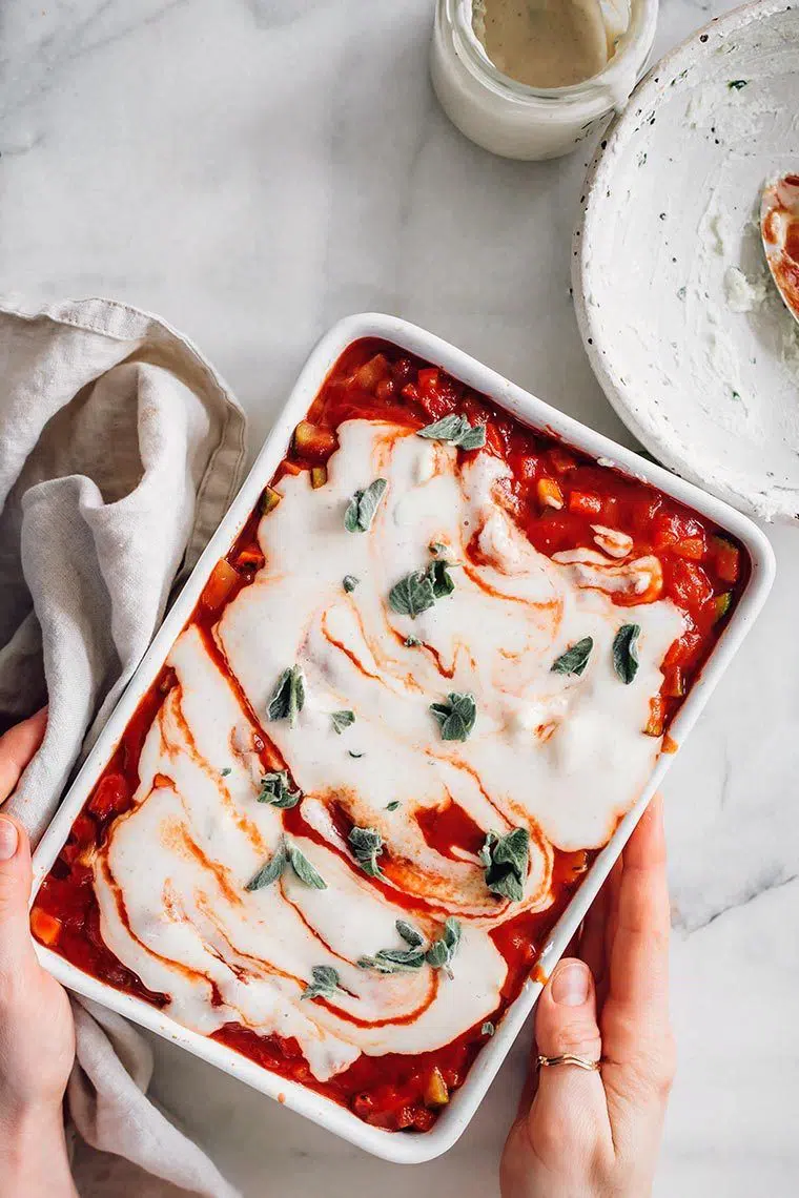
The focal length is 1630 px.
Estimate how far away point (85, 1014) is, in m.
0.688
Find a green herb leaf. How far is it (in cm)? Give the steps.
Position in the image: (507, 863)
Edge pixels: (506, 897), (509, 831)
Apparent size = sqrt((509 - 506)^2 + (897 - 831)^2) = 66 px
Real size: about 2.6 cm
Depth = focal length * real size / apparent size = 1630 * 2.6 / 66 = 64.2 cm
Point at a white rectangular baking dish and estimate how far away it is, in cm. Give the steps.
Position in the image: (602, 864)
Edge pixels: (267, 1092), (525, 396)
Apparent size = sqrt((525 - 267)^2 + (1092 - 396)^2) = 742 px
Real size: about 29.5 cm
Depth = focal length * real size / apparent size = 1630 * 29.5 / 742 = 64.8 cm
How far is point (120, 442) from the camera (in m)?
0.709
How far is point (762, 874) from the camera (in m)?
0.753
